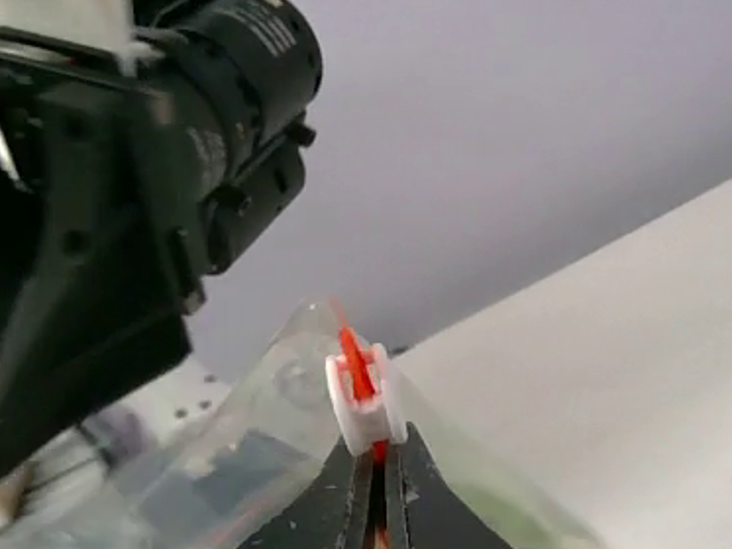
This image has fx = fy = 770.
Report the depth value at the spot at <458, 28>.
Answer: Around 78.1 cm
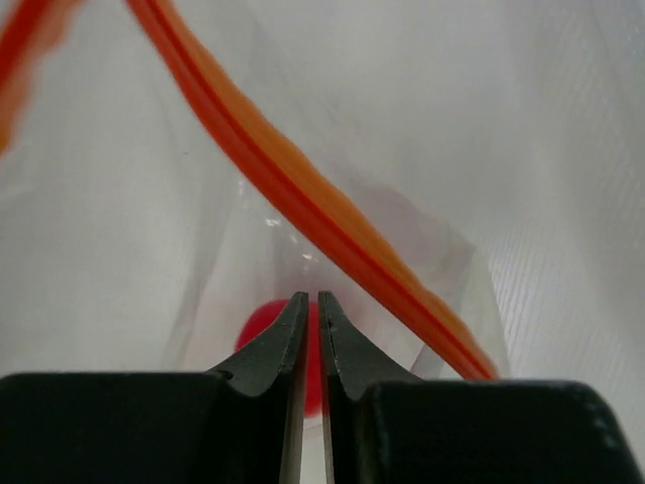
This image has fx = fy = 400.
Report the depth value at the spot at <481, 193>.
Answer: Around 28.7 cm
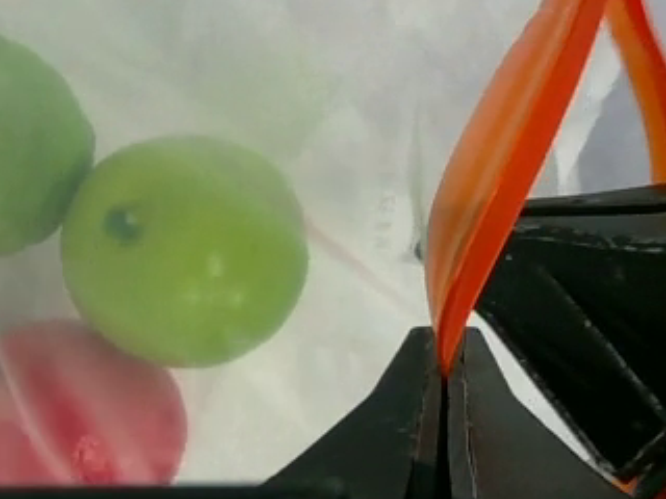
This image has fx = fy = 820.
Report the depth value at the spot at <140, 80>.
Answer: Around 37.6 cm
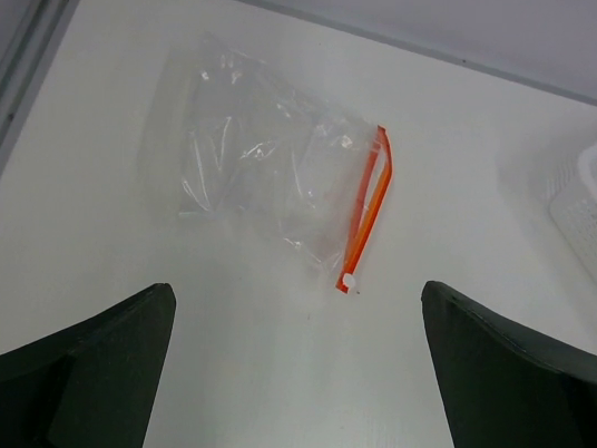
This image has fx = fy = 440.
Report the depth value at the spot at <25, 205>.
Answer: Around 45.4 cm
